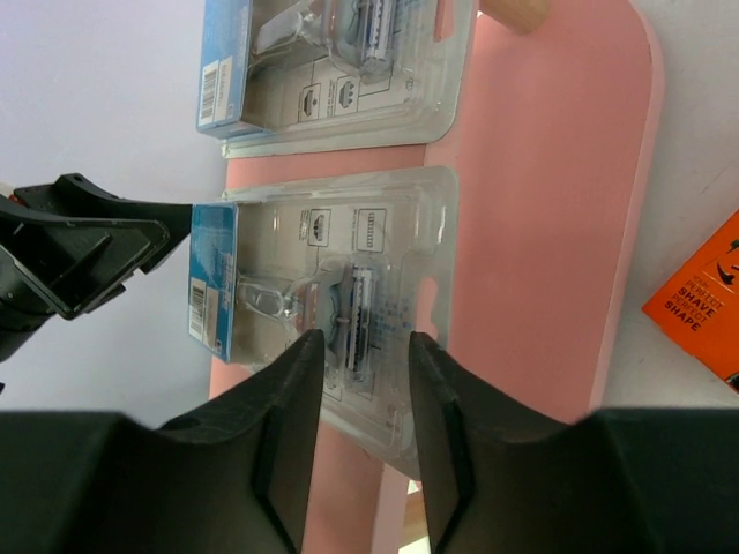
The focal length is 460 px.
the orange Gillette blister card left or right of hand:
right
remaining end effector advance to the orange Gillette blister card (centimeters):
5.4
